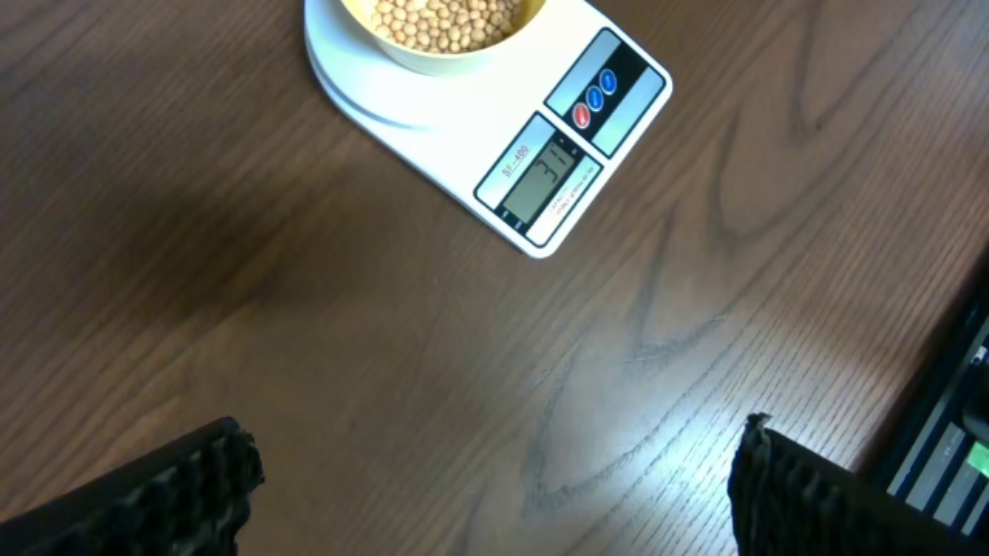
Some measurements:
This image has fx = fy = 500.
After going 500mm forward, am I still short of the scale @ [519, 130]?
No.
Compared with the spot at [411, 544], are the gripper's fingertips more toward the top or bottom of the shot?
The gripper's fingertips are nearer the top of the shot than the spot at [411, 544].
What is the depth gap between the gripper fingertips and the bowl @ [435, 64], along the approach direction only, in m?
0.212m more.
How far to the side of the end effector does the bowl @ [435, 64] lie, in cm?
3.3cm left, roughly.
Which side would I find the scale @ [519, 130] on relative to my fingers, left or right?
Going by the photo, right.
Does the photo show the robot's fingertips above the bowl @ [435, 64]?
No.
